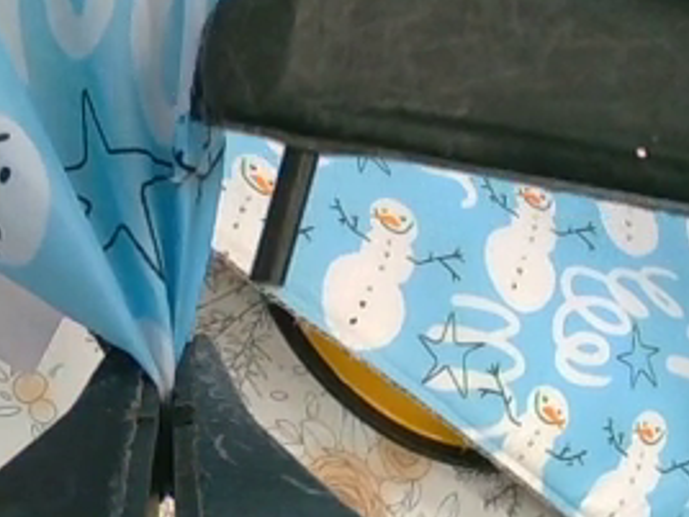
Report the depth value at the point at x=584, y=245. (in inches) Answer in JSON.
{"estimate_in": 17.1}

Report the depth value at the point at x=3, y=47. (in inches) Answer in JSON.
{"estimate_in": 4.2}

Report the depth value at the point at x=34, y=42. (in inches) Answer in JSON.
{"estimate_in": 4.3}

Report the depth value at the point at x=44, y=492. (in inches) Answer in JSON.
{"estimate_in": 3.3}

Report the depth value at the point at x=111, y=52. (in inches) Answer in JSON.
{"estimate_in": 4.4}

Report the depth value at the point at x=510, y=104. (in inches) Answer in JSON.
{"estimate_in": 4.1}

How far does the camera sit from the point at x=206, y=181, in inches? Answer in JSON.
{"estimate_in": 4.6}

